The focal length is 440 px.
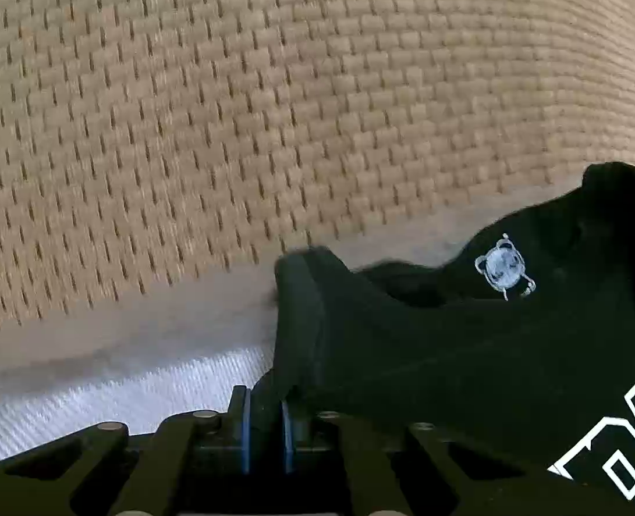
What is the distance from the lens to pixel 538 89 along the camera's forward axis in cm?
25.4

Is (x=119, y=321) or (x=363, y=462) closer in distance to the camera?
(x=363, y=462)

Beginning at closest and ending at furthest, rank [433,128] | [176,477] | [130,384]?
1. [176,477]
2. [130,384]
3. [433,128]

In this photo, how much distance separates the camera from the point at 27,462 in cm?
6.2

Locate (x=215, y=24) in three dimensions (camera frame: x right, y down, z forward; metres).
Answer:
(-0.047, -0.117, 0.188)

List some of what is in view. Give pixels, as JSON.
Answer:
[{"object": "T-shirt", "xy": [474, 367]}]

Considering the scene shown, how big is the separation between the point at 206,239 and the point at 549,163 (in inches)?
9.18

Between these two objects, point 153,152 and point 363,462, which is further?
point 153,152

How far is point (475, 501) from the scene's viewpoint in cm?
6.0

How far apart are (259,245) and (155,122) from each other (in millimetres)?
82

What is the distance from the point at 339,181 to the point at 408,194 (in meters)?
0.04

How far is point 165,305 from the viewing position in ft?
0.69

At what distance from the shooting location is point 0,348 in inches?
7.20

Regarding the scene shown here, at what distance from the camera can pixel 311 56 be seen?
207 millimetres

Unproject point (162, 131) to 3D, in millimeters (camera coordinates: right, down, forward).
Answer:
(-74, -62, 195)

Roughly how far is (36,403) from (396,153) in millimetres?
225

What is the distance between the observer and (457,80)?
235 mm

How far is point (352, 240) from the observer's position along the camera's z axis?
0.23 m
